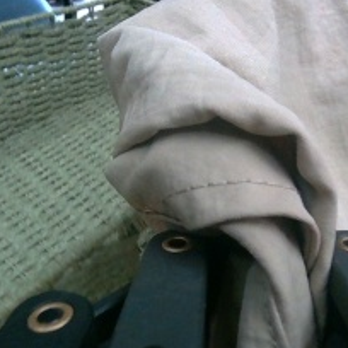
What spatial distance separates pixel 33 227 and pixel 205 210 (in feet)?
0.95

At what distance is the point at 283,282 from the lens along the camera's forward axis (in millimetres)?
68

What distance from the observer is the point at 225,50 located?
10.0cm

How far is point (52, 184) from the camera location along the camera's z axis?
36.8cm

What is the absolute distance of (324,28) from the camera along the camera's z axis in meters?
0.15

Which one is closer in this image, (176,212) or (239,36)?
(176,212)

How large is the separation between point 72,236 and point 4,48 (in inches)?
7.53

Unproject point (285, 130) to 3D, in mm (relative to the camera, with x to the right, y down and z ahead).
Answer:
(23, -9, 74)

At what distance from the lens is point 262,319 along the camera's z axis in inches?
2.69

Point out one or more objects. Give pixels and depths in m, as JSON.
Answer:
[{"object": "cloth", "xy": [291, 192], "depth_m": 0.072}]

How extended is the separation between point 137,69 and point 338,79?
9.9 centimetres

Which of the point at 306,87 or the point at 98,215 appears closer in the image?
the point at 306,87

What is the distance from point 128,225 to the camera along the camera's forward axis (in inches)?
13.25

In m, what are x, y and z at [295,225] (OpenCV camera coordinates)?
(0.025, 0.011, 0.074)

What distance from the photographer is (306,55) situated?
0.477 ft

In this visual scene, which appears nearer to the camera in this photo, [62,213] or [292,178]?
[292,178]

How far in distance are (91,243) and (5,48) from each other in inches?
8.04

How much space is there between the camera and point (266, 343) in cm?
6.7
